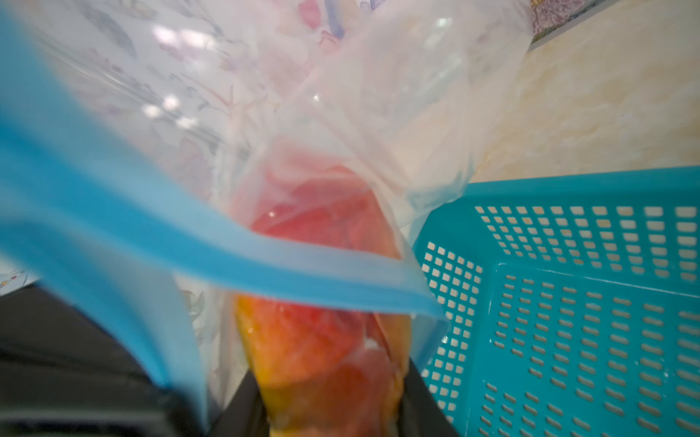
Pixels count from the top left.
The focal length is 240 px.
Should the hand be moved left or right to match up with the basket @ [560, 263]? For the basket @ [560, 263], it's right.
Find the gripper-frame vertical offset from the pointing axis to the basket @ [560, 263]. You'd move 4.9 centimetres down.
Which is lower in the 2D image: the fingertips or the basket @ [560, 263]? The fingertips are lower in the 2D image.
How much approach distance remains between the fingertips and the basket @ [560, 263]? Still 11.3 centimetres.
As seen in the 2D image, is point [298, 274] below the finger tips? No.
